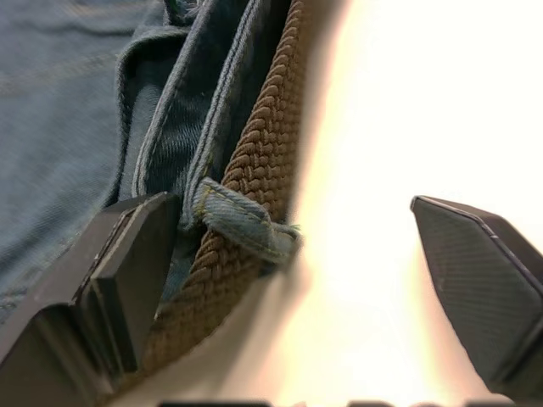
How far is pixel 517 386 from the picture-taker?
0.064 metres

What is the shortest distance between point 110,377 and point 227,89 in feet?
0.270

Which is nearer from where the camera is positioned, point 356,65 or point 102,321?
point 102,321

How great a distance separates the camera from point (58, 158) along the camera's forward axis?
0.151 m

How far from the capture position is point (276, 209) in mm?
113

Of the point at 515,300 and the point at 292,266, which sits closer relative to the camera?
the point at 515,300

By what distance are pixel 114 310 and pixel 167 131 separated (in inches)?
2.37

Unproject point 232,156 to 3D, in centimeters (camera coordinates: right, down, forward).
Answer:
(-1.2, -1.4, 10.3)

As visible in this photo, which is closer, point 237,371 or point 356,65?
point 237,371

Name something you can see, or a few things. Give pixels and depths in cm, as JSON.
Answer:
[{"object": "belt", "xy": [255, 181], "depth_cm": 10.3}]

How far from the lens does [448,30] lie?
0.161 m

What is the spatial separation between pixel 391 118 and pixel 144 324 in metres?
0.125

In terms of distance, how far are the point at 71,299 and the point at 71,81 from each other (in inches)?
6.62

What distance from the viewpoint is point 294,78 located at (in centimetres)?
12.5

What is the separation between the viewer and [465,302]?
0.076 meters

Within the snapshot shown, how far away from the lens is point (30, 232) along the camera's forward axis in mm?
135

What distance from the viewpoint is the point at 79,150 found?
0.490ft

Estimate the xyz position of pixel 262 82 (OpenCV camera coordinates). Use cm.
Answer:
(-0.3, -4.2, 11.7)
